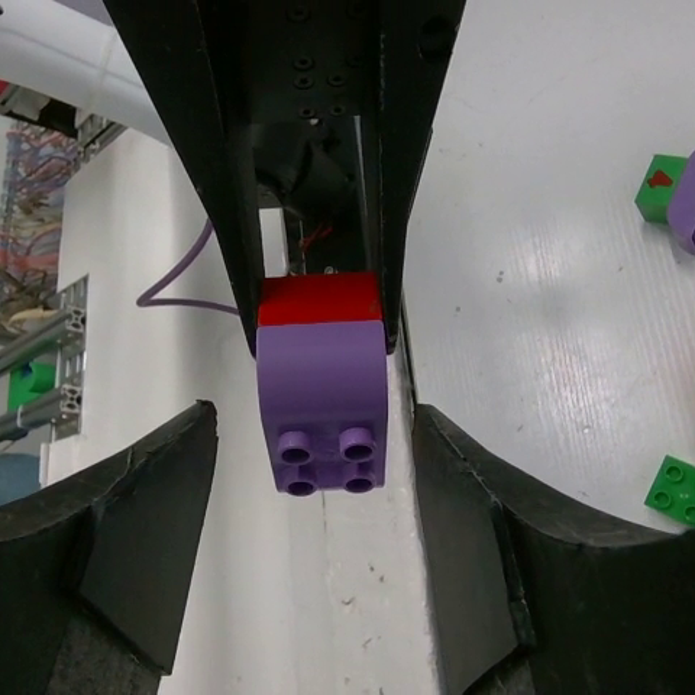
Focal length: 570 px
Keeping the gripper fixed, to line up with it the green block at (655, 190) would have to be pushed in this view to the left.
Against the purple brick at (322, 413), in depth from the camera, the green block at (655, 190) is farther.
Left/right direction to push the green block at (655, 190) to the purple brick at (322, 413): left.
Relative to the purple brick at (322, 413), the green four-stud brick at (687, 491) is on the right in the image.
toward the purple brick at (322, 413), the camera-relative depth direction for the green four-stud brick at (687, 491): closer
